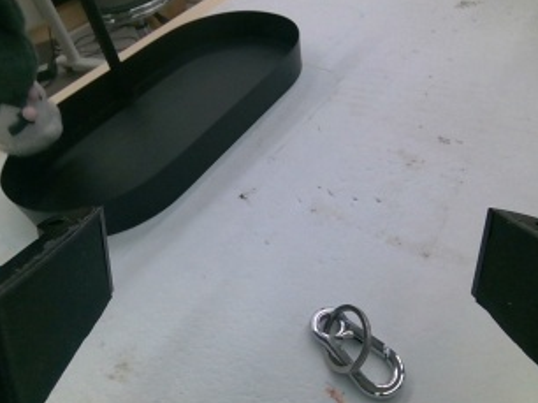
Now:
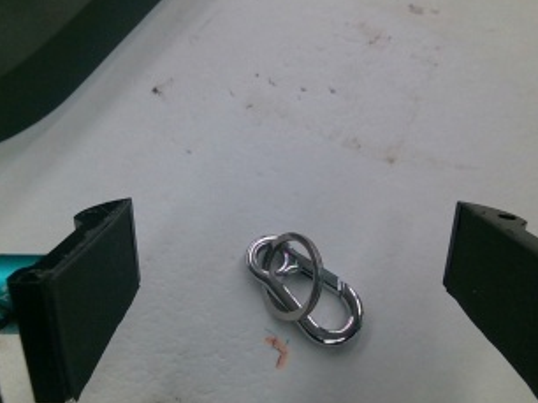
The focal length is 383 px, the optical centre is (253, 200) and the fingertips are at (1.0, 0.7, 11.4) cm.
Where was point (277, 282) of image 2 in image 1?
[335, 343]
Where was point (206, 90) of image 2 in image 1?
[280, 197]
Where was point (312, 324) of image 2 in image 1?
[363, 378]
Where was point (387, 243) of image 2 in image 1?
[424, 320]
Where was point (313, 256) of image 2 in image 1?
[364, 324]
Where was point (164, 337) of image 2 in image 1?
[246, 382]
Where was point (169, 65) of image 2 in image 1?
[252, 178]
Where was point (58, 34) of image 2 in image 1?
[179, 156]
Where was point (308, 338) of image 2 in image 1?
[360, 390]
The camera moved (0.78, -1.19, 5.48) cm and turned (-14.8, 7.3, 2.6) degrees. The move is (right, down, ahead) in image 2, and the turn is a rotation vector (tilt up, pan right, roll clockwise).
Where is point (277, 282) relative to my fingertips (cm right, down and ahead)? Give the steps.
Same point in image 1: (335, 343)
Lens distortion: small
Corrected for the turn = (335, 343) rotated by (14.8, -7.3, -2.6) degrees = (285, 234)
Shift in y = 234 − 282 = -48 px
Pixels from centre = 234 − 200 = 34 px
Depth = (focal length × move down − pixels from centre × move ahead) / shift = (383 × (-1.19) − 34 × 5.48) / (-48) = (-455.77 − 186.32) / (-48) = -642.09 / (-48) = 13.4 cm
Right of the camera = (x − centre x) × depth / focal length = (277 − 253) × 13.4 / 383 = 0.8 cm
Down from the camera = (y − centre y) × depth / focal length = (282 − 200) × 13.4 / 383 = 2.9 cm
From the fingertips = (right, down, depth) − fingertips = (0.8, 2.9, 13.4) − (1.0, 0.7, 11.4) = (-0.2, 2.2, 2.0) cm
Between the fingers? no
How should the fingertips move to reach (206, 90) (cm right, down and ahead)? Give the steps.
Same point in image 1: (280, 197)
Lens distortion: small
Corrected for the turn = (280, 197) rotated by (14.8, -7.3, -2.6) degrees = (228, 95)
Shift in x = 228 − 206 = 22 px
Pixels from centre = 228 − 253 = -25 px
Depth = (focal length × move right − pixels from centre × move ahead) / shift = (383 × 0.78 − (-25) × 5.48) / 22 = (298.74 − (-137)) / 22 = 435.74 / 22 = 19.8 cm
Right of the camera = (x − centre x) × depth / focal length = (206 − 253) × 19.8 / 383 = -2.4 cm
Down from the camera = (y − centre y) × depth / focal length = (90 − 200) × 19.8 / 383 = -5.7 cm
From the fingertips = (right, down, depth) − fingertips = (-2.4, -5.7, 19.8) − (1.0, 0.7, 11.4) = (-3.4, -6.4, 8.4) cm
Between the fingers? no
